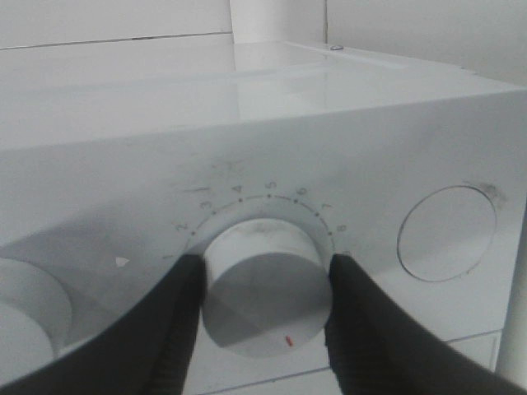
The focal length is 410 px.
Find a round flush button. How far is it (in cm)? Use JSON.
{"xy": [446, 233], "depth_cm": 12.9}
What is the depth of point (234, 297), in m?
0.10
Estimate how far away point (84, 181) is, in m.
0.10
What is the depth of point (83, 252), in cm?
11.1
